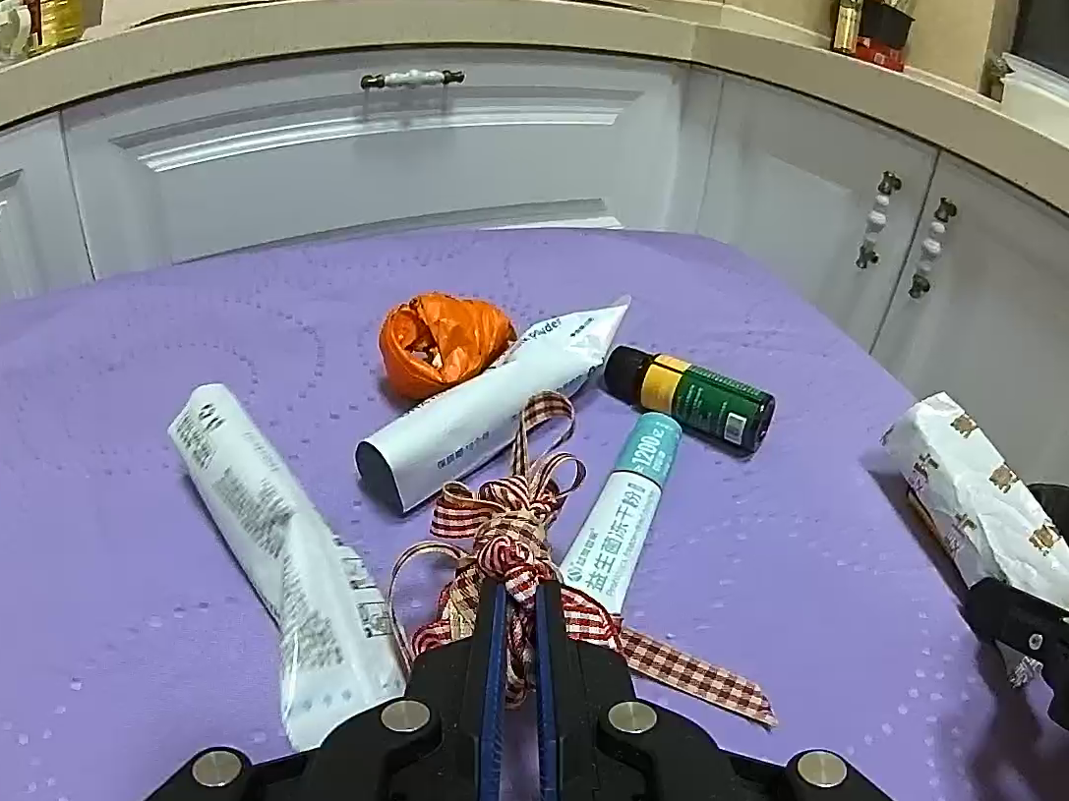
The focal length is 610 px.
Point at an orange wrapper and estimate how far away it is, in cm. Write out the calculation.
Pixel: (435, 340)
Endpoints: (384, 366), (498, 309)
Apparent size = sqrt((498 - 384)**2 + (366 - 309)**2) = 127 px
Actual size ~ 5.2 cm
Depth = focal length * actual size / apparent size = 610 * 5.2 / 127 = 25.0 cm
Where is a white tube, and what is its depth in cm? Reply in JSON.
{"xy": [457, 429], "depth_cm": 19.7}
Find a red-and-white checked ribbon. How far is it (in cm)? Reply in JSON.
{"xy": [506, 518], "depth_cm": 15.2}
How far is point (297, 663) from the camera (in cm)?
13.4
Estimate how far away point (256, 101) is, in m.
0.523
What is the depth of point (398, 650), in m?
0.141
